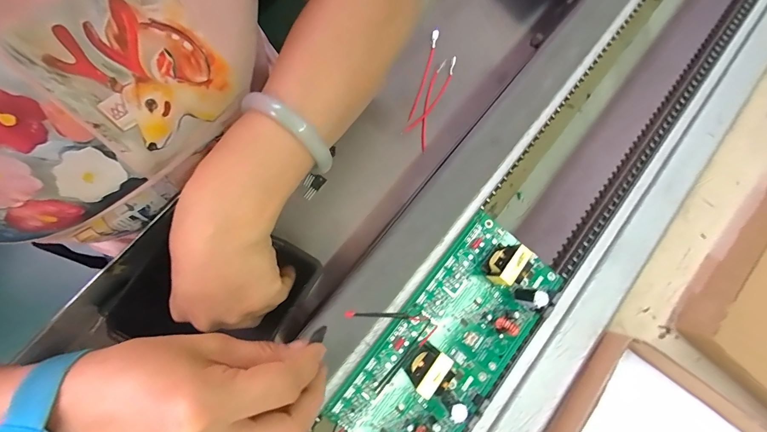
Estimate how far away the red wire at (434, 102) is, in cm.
37.6
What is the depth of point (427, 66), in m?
0.38
